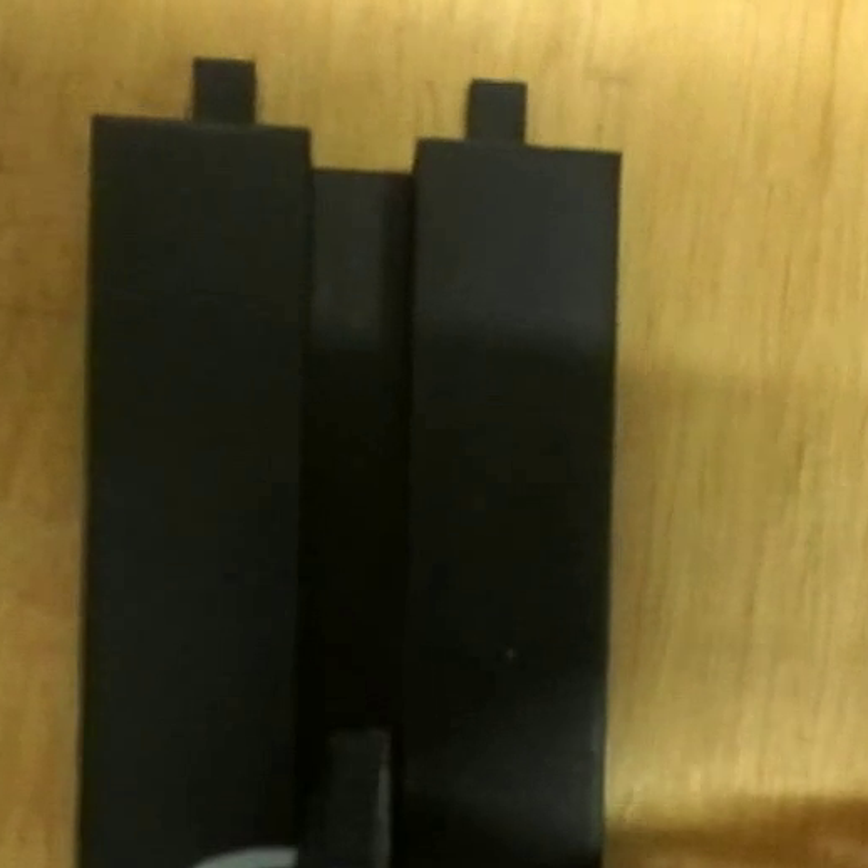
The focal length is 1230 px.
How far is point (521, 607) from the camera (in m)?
0.15
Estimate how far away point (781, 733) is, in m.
0.17
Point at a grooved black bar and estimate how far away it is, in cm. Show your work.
Location: (520, 203)
Edge pixels: (407, 572), (608, 578)
Size in the image = sqrt((608 - 407)^2 + (578 - 572)^2) = 201 px
Physical size: about 2.5 cm
Distance from the camera = focal length * physical size / size in the image = 1230 * 2.5 / 201 = 15.3 cm
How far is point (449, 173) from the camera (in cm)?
15.2
